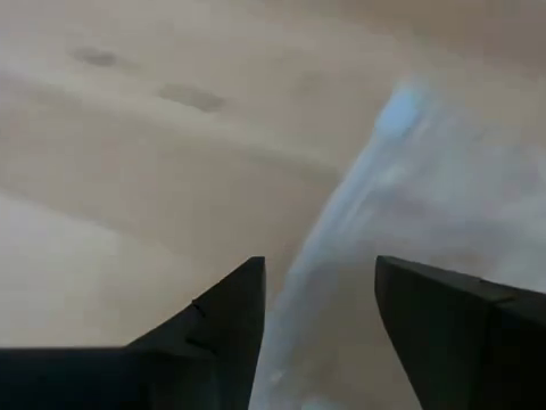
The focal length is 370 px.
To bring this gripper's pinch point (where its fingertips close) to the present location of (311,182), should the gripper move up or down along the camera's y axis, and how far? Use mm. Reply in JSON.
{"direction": "up", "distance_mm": 27}

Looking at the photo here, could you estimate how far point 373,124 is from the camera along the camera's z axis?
126mm

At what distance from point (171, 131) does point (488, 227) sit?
0.369 ft

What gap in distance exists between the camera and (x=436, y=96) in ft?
0.409

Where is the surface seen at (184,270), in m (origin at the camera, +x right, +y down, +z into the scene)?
(-0.030, 0.022, 0.125)

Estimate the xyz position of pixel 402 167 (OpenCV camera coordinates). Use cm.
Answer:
(4.3, -1.2, 12.2)

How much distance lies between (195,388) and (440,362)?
4.5 cm

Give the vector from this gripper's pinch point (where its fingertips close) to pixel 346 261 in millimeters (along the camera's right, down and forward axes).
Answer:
(10, -1, 11)

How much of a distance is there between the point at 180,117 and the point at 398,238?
0.087m

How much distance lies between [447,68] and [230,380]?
0.120m

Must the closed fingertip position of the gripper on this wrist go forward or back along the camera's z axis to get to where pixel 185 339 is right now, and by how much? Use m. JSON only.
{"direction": "back", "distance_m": 0.049}

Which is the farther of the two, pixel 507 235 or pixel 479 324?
pixel 507 235

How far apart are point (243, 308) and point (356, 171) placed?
0.067 meters

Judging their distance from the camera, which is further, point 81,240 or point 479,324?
point 81,240

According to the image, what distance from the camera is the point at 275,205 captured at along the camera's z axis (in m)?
0.125

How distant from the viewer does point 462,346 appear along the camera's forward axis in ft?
0.202

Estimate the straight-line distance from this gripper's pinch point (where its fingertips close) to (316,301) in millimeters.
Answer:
16

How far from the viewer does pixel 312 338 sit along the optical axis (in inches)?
4.61

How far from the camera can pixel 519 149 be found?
0.119 meters

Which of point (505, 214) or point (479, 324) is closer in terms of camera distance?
point (479, 324)

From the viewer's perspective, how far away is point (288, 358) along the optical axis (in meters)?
0.117

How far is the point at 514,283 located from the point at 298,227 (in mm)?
71

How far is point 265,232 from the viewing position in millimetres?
124

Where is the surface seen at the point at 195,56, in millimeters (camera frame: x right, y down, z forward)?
(-29, -55, 137)

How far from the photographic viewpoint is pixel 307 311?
0.119 m
